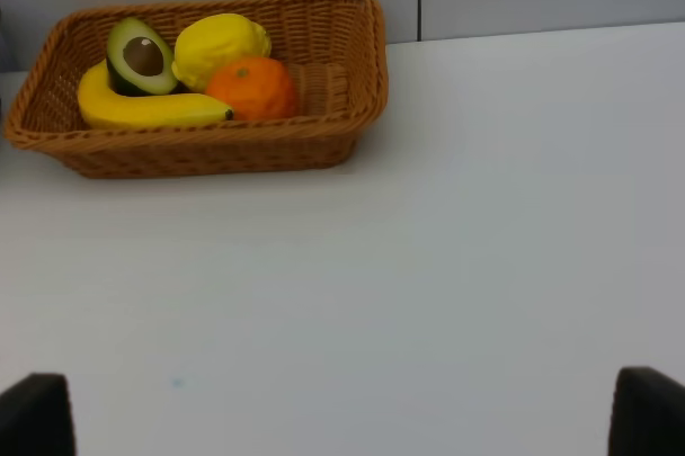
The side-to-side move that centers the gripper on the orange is 0.057 meters left.
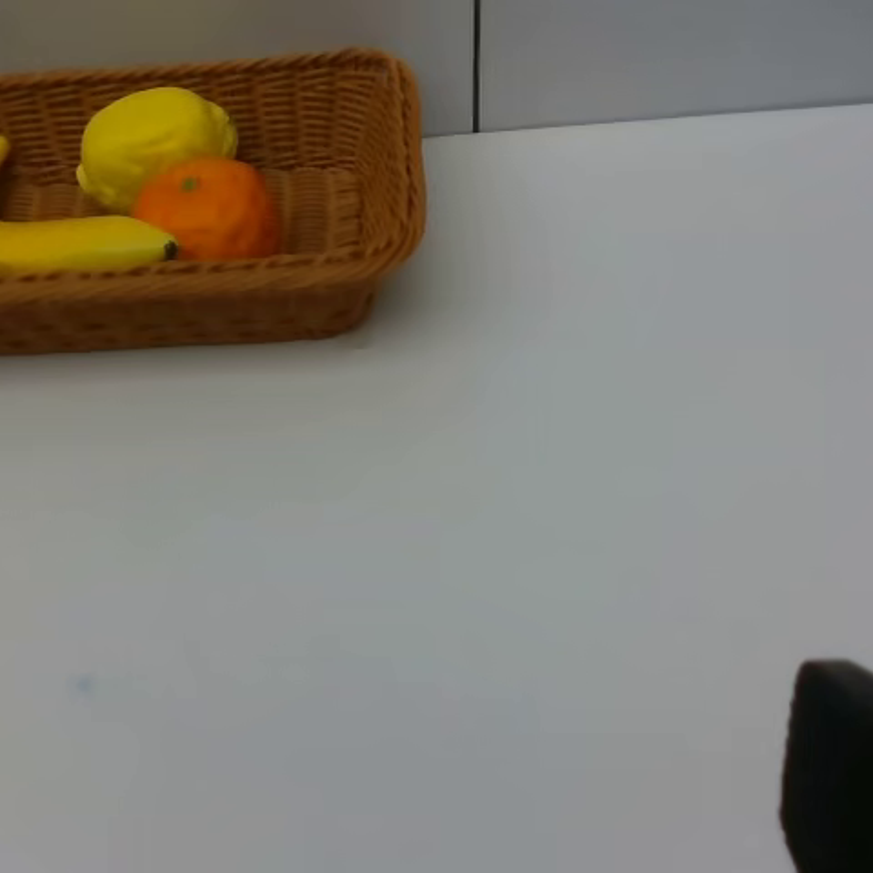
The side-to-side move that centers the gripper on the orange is 0.056 meters left.
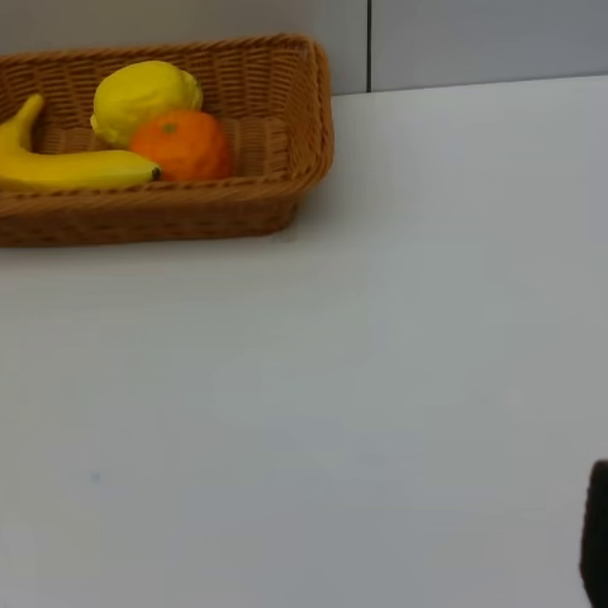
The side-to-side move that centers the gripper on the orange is 0.054 meters left.
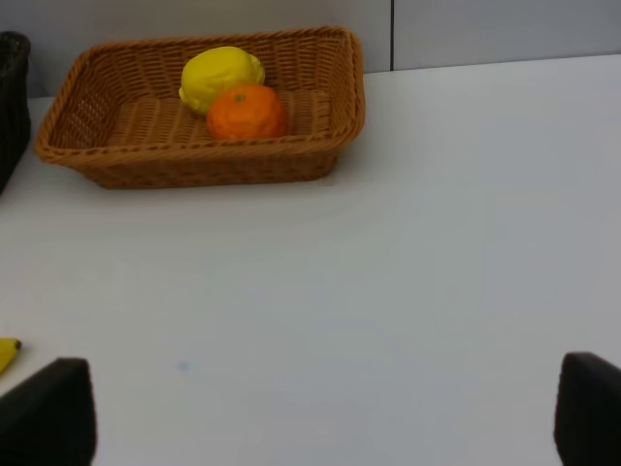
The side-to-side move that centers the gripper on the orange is 0.060 meters left.
